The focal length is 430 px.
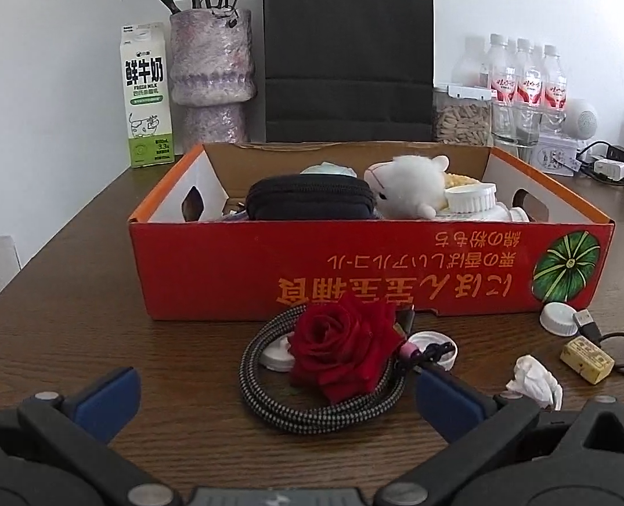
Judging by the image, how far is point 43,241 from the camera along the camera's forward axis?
79.2 cm

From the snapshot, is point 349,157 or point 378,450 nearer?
point 378,450

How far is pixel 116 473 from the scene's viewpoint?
0.198 feet

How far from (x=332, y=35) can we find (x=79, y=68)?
0.457 m

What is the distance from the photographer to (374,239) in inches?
9.70

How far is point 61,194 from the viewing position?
2.472 ft

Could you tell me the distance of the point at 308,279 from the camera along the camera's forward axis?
258 mm

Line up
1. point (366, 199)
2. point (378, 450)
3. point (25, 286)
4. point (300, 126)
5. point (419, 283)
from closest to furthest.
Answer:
point (378, 450) < point (366, 199) < point (419, 283) < point (25, 286) < point (300, 126)

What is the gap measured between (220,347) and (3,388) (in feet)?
0.462

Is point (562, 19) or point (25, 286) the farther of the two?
point (562, 19)

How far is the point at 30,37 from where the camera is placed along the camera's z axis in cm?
61.4

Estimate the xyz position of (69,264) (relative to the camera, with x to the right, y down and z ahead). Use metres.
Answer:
(-0.217, 0.010, 0.347)

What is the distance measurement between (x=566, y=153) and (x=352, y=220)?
1.957 ft

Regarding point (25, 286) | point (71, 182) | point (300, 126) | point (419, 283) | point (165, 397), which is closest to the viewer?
point (165, 397)

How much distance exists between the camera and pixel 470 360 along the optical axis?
241 mm

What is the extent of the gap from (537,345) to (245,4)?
65.0 cm

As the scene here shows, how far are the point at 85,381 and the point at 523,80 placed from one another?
79.3cm

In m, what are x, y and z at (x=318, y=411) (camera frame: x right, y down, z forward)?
(0.004, 0.073, 0.193)

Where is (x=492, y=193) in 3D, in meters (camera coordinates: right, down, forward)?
(0.137, -0.045, 0.307)

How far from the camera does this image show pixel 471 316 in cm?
28.1

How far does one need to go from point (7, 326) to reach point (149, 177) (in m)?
0.368

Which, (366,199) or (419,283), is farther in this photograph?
(419,283)

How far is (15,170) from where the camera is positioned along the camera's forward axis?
72.1 centimetres
